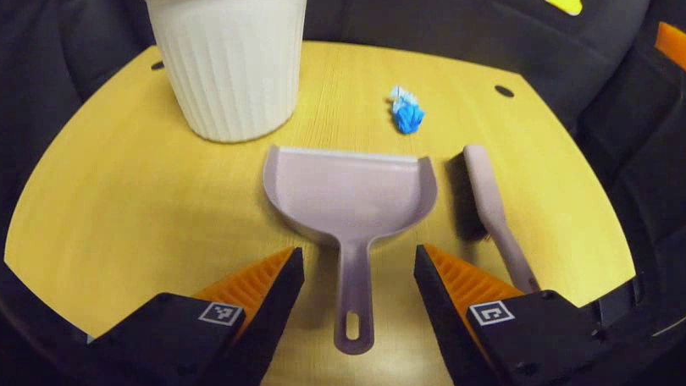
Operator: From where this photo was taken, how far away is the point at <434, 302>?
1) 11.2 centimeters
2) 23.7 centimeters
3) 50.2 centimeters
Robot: 1
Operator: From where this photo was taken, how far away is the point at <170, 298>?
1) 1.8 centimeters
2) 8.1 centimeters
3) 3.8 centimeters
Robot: 2
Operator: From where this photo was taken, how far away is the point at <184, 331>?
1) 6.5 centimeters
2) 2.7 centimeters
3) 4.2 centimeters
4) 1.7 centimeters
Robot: 1
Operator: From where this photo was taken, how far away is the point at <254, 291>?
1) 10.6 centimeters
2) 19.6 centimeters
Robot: 1
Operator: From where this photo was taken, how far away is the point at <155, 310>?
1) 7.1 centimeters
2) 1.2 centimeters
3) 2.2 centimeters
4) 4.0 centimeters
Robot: 1
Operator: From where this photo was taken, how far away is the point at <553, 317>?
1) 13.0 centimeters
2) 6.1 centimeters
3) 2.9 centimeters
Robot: 2
